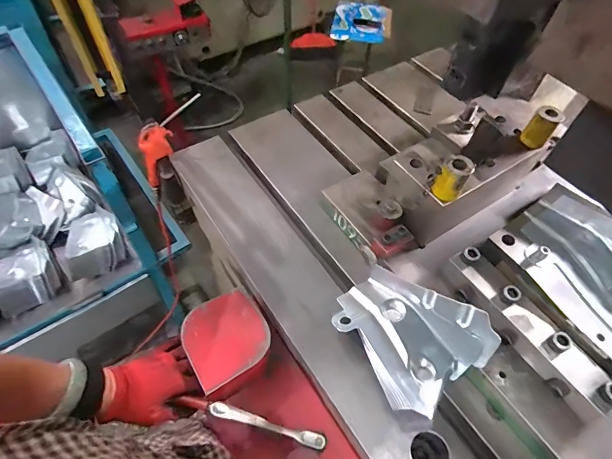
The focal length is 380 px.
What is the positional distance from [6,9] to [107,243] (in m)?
0.677

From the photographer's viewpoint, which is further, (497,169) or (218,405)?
(497,169)

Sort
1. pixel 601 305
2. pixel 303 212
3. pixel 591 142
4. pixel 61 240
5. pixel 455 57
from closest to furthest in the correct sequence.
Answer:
pixel 591 142, pixel 455 57, pixel 601 305, pixel 303 212, pixel 61 240

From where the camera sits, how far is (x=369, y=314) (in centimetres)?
54.5

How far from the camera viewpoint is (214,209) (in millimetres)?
705

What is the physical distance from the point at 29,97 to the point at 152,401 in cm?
90.7

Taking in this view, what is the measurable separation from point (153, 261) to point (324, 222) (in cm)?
51.8

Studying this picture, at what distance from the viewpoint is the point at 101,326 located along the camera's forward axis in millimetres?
996

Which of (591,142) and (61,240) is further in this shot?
(61,240)

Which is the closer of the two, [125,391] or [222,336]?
[125,391]

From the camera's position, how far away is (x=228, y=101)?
2053 mm

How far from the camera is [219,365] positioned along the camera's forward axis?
1.718ft

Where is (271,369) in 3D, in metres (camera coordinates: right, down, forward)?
(-0.052, 0.215, 0.581)

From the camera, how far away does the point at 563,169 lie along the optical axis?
0.407 m

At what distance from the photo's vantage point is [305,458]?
1.611ft

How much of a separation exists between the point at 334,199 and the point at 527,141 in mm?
325

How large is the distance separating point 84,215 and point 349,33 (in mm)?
1475

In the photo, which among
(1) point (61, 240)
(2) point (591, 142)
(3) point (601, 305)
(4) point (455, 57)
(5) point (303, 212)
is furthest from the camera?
(1) point (61, 240)

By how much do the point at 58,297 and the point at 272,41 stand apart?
1656 mm

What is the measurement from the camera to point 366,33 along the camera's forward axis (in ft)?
6.186

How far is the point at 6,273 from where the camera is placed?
2.758ft

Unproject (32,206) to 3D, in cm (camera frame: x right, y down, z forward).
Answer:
(-70.1, -5.9, 97.0)

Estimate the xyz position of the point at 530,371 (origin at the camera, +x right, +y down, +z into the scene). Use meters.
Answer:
(0.297, 0.188, 0.502)
